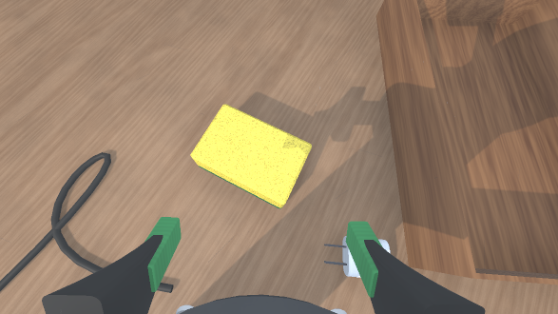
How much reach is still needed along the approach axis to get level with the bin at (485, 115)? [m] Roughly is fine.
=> 0.16 m ahead.
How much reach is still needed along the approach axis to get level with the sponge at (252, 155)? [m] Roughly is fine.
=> 0.09 m ahead.
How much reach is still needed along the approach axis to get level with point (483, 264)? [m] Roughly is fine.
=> 0.07 m ahead.
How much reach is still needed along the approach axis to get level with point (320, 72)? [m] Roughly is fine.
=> 0.19 m ahead.
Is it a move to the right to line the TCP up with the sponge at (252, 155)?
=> no
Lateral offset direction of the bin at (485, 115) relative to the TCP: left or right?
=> My answer: right.
